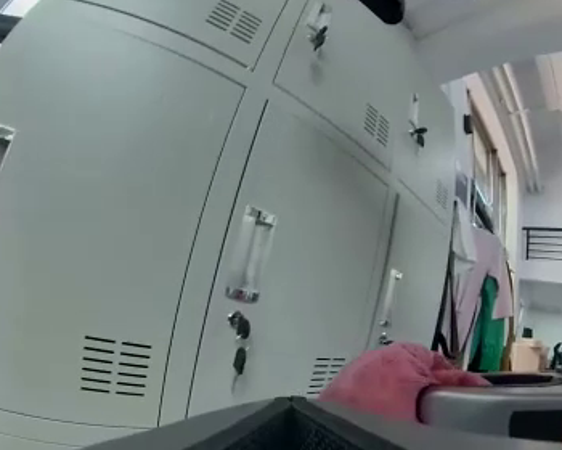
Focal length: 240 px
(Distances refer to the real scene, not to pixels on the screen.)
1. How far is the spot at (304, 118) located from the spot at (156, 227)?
They're about 24.5 cm apart.
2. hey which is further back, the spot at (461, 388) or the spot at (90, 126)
Farther: the spot at (90, 126)
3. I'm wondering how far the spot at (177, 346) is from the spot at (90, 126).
Around 24.8 cm, point to point.
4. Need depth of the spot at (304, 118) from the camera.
Somewhere near 34.4 cm.
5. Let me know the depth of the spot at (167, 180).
24.6 cm.
